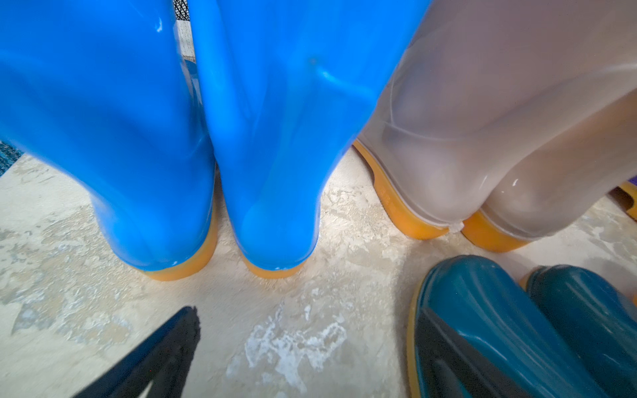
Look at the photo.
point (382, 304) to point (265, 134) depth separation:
0.093 m
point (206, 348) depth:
0.139 m
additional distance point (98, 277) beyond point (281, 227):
0.042 m
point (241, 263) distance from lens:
0.173 m
